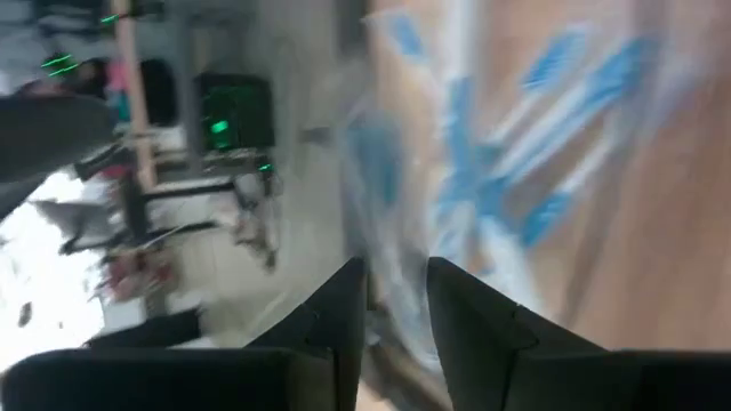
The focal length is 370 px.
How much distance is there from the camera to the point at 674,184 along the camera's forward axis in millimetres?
142

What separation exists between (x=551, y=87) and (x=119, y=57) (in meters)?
3.230

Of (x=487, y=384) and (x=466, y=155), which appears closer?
(x=487, y=384)

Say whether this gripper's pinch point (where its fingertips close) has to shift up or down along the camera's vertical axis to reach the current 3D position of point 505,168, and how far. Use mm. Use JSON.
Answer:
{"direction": "up", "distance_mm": 36}

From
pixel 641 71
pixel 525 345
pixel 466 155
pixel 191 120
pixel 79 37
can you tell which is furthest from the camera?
pixel 79 37

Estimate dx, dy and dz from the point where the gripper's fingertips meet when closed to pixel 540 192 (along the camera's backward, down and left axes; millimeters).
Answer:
(-45, -26, -63)

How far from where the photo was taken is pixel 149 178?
2.692m

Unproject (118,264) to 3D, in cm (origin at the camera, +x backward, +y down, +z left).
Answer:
(-406.3, 61.5, 276.7)

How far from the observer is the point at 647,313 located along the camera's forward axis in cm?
15.7

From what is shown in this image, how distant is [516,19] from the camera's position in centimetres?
18.1

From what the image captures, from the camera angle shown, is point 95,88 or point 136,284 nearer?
point 95,88

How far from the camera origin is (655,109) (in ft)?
0.443

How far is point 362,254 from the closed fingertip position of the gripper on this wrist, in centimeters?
18.9

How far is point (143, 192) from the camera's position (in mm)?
2945

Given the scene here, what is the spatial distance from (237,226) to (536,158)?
3.614 metres

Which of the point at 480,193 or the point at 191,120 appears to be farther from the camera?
the point at 191,120

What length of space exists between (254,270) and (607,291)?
3.668 metres

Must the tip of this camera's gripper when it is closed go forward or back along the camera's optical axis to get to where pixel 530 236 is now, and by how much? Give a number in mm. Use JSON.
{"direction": "forward", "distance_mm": 56}

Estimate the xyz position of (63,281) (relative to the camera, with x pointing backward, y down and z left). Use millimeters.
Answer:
(-3790, 752, 3156)

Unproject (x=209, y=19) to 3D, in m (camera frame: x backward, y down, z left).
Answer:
(-2.821, -1.454, 1.217)

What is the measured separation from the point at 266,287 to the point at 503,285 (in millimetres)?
3453

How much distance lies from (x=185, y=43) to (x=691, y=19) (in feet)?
9.809

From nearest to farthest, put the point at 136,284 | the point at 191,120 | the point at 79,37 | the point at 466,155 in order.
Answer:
the point at 466,155 → the point at 191,120 → the point at 79,37 → the point at 136,284

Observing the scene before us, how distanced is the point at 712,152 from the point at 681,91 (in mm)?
24

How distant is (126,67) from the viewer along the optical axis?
2.459 m

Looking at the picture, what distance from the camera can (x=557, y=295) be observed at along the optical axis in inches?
7.29

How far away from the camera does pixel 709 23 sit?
127mm
